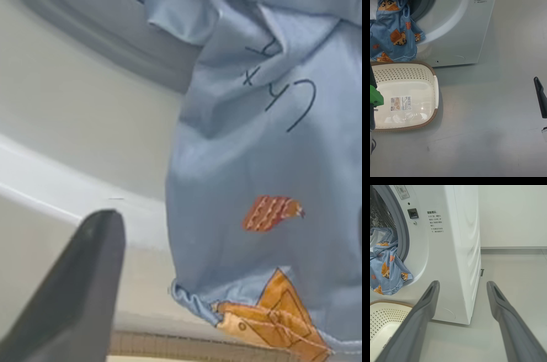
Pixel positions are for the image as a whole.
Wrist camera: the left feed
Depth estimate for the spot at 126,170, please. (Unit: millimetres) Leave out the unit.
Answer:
267
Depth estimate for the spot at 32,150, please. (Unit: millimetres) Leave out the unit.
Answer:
261
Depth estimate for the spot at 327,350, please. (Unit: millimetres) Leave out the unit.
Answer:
238
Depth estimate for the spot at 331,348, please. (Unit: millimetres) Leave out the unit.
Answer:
236
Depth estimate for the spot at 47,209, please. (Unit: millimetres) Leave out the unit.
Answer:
269
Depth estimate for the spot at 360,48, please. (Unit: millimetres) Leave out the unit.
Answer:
186
